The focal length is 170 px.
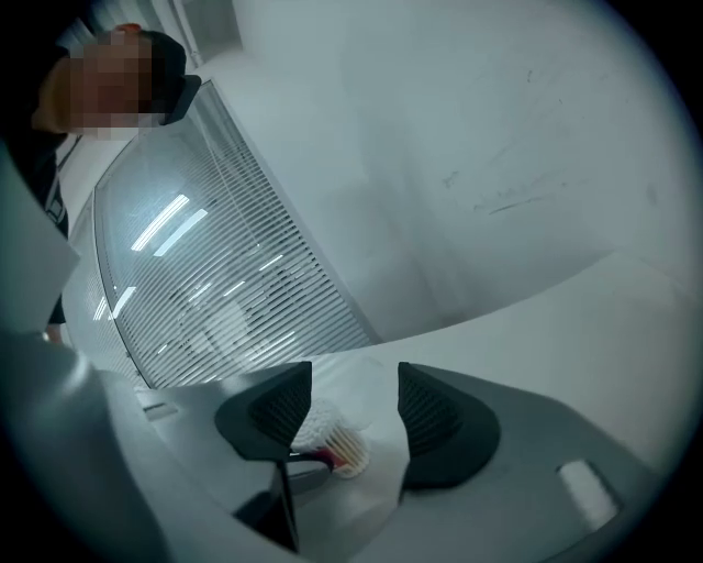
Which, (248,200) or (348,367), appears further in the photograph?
(248,200)

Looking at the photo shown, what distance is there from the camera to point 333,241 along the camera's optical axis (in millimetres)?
583

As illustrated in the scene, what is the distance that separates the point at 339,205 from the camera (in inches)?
22.65

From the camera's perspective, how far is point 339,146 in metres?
0.493

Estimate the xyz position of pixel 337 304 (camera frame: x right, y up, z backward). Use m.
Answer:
(-0.050, -0.094, -0.596)

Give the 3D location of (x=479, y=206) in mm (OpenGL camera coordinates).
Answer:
(260, 147, -273)

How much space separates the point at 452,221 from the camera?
0.368m

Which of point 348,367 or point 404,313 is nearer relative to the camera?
point 348,367

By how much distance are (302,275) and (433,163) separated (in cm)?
51.1

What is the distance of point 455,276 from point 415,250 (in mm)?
172

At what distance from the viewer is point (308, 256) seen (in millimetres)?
580

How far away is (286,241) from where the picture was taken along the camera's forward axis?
56.5 centimetres

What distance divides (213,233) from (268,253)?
0.241 m

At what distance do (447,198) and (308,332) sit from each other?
59.3cm

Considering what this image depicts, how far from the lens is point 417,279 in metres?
0.641

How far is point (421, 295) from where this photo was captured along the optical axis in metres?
0.637

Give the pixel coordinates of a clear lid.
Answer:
(371, 398)
